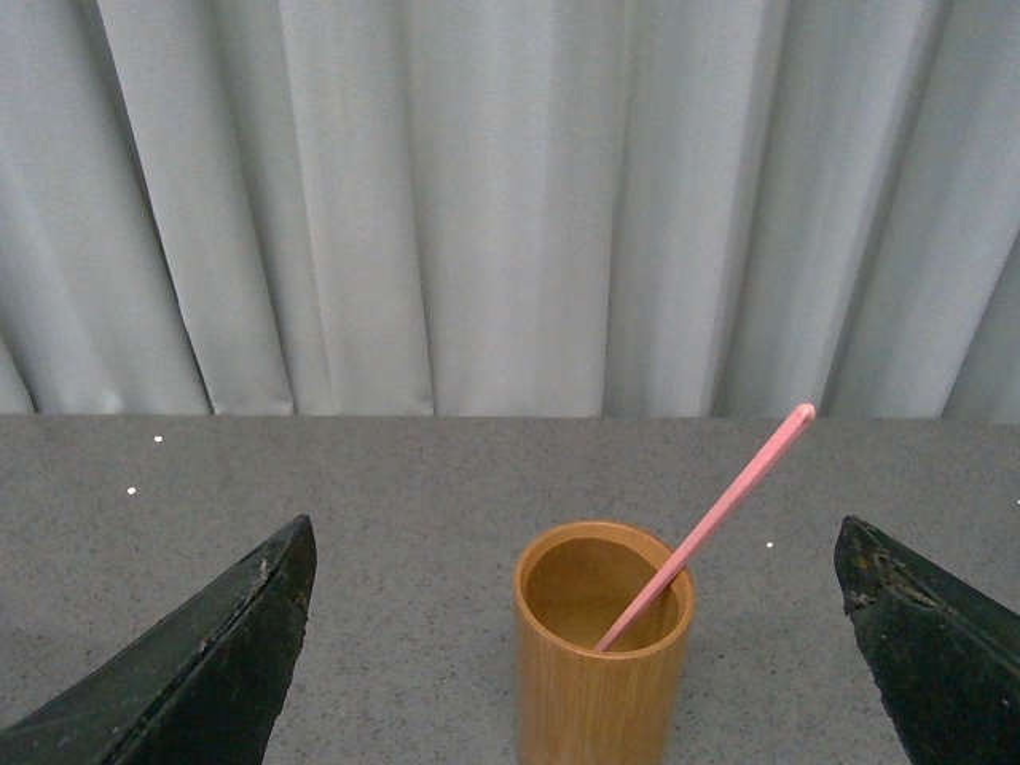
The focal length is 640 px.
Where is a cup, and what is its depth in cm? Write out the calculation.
Pixel: (593, 708)
Endpoints: (517, 643), (684, 643)
Size in pixels = 684 − 517 = 167 px
Actual size ≈ 7.1 cm
Distance from the camera = focal length × actual size ÷ size in pixels = 640 × 7.1 ÷ 167 = 27.2 cm
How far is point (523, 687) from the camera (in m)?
0.29
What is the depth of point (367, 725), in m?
0.36
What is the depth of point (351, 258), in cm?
54.3
